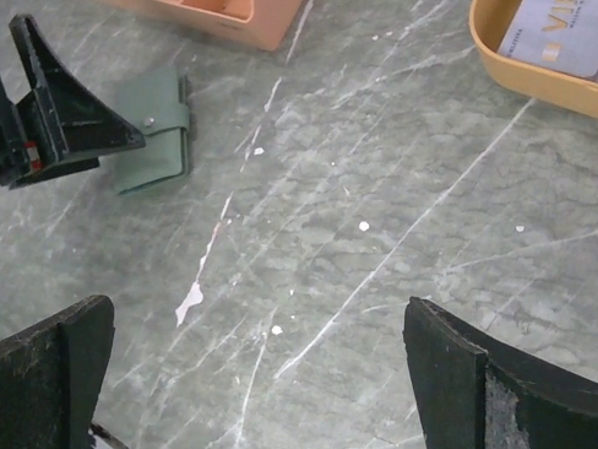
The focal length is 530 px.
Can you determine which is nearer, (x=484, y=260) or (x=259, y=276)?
(x=484, y=260)

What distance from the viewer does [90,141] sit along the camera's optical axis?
38.6 centimetres

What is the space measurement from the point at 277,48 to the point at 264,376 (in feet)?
0.861

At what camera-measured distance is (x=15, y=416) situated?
0.090m

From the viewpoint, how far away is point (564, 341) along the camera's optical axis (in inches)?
11.57

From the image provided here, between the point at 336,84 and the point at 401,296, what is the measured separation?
0.170m

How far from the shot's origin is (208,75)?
47.2 centimetres

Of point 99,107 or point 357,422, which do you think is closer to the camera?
point 357,422

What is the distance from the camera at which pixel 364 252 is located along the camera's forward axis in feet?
1.183

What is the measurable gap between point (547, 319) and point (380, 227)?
0.378 feet

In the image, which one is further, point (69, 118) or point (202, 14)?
point (202, 14)

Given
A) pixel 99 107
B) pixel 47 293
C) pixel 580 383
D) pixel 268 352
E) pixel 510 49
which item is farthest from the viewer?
pixel 47 293

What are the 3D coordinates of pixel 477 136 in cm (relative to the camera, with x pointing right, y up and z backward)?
(11.4, 5.6, -34.8)

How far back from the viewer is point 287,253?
0.387 m

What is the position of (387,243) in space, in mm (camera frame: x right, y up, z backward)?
(58, -13, -355)

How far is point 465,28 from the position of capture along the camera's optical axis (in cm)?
37.2

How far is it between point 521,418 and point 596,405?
0.50 inches

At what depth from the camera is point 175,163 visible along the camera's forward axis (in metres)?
0.443

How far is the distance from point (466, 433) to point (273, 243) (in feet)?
0.990

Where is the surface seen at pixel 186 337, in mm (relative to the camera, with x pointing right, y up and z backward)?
(-87, -88, -407)

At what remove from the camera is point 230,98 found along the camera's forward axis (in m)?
0.452

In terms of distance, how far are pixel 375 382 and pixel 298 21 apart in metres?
0.291

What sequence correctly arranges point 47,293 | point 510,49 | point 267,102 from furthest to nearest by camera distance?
1. point 47,293
2. point 267,102
3. point 510,49
